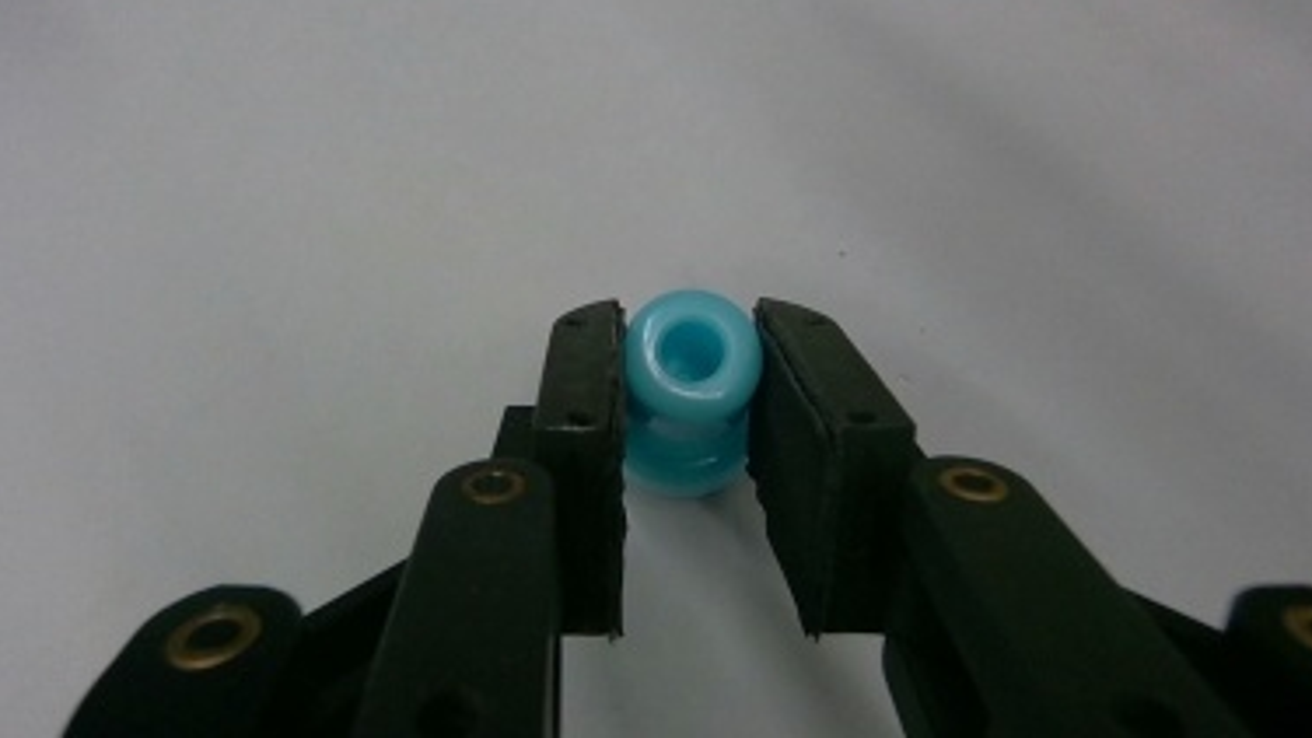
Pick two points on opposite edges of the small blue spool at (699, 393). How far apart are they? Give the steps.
Actual size ≈ 1.2 cm
Opposite edges: (631, 393), (750, 393)
Apparent size = 750 - 631 = 119 px
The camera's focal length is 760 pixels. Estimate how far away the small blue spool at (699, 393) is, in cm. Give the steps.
Depth = focal length × actual size / apparent size = 760 × 1.2 / 119 = 7.7 cm
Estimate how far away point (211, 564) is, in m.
0.121
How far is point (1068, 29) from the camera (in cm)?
15.0
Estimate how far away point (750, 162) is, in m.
0.143
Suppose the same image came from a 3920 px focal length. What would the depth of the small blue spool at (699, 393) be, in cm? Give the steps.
Depth = focal length × actual size / apparent size = 3920 × 1.2 / 119 = 39.5 cm
